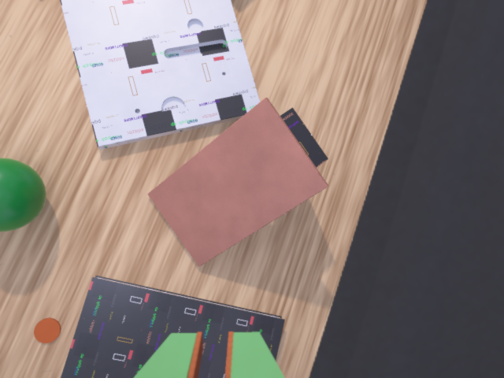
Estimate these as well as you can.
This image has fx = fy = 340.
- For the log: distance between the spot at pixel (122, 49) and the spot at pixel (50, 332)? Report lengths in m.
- 0.297 meters
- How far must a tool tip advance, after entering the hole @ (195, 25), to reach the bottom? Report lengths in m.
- 0.004 meters
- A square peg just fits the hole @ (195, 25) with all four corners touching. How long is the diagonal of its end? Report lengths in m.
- 0.018 meters
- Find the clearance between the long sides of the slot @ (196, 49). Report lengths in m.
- 0.012 meters
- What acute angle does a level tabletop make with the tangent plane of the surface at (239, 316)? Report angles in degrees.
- 0°
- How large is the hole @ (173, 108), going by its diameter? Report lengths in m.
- 0.026 meters
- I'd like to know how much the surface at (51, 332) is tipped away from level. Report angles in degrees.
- 0°
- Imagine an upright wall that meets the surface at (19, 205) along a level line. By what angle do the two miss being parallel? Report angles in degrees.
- 39°
